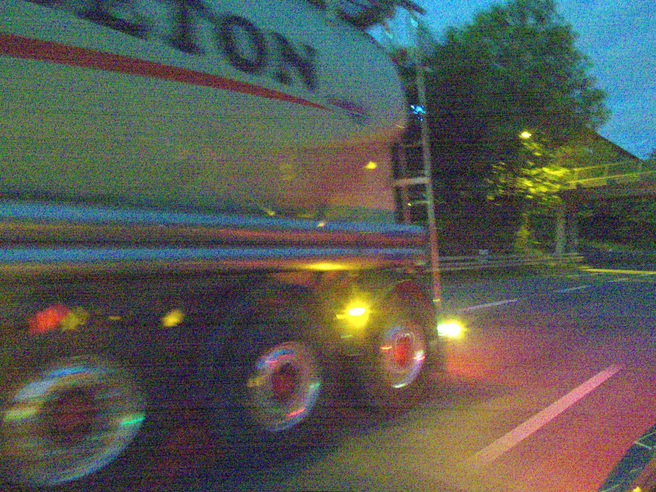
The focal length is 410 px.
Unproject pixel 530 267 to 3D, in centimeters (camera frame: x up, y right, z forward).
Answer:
(-113, 1125, 2291)

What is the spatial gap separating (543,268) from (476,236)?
395 cm

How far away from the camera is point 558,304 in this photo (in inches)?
412

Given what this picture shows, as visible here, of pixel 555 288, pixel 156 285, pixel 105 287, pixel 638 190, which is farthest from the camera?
pixel 638 190

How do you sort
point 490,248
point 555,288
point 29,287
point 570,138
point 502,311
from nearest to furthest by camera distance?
point 29,287, point 502,311, point 555,288, point 490,248, point 570,138

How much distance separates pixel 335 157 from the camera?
3227mm

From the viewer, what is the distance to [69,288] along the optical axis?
94.3 inches

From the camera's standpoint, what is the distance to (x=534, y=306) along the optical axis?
32.8ft

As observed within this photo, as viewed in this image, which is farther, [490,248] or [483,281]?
[490,248]

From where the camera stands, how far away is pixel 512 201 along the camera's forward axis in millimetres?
24449

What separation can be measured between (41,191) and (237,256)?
107cm

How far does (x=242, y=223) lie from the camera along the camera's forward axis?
2548 mm

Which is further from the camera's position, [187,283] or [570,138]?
[570,138]

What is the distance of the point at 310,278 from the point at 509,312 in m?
7.07

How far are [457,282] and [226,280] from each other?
14.2m

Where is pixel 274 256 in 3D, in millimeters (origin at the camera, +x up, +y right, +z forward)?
(-65, -369, 2791)

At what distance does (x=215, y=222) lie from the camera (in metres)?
2.52

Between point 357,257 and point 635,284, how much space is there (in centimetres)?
1679

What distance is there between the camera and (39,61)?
1.87 meters

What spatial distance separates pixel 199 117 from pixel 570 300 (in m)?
11.6

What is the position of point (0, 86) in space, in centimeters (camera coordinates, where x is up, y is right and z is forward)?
(70, -148, 180)

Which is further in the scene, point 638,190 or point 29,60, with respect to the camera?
point 638,190

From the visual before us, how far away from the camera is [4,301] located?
2223 millimetres
